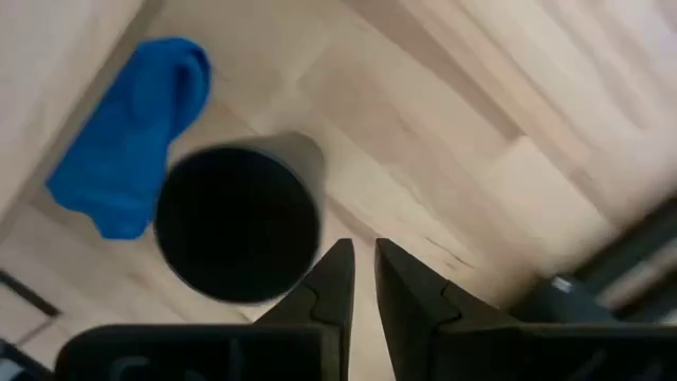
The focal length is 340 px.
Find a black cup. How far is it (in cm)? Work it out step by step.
Position in the image: (240, 200)
Edge pixels: (156, 218), (319, 218)
Size in pixels = 319 - 156 = 163 px
Actual size ≈ 7.4 cm
Depth = focal length * actual size / size in pixels = 340 * 7.4 / 163 = 15.4 cm
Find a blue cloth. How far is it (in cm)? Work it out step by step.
Position in the image: (104, 183)
Edge pixels: (89, 216), (200, 48)
Size in pixels = sqrt((200 - 89)^2 + (216 - 48)^2) = 201 px
Actual size ≈ 16.2 cm
Depth = focal length * actual size / size in pixels = 340 * 16.2 / 201 = 27.4 cm
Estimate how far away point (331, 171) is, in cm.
27.6
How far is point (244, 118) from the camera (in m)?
0.269
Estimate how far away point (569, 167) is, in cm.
26.6
